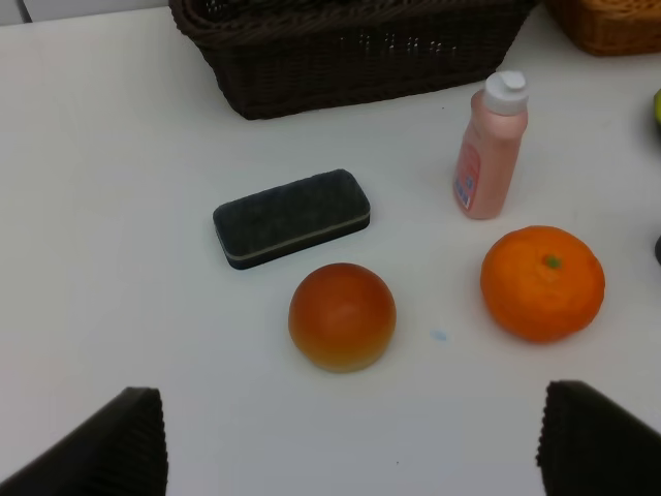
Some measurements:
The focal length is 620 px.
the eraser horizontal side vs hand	Left.
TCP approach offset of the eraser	0.293 m.
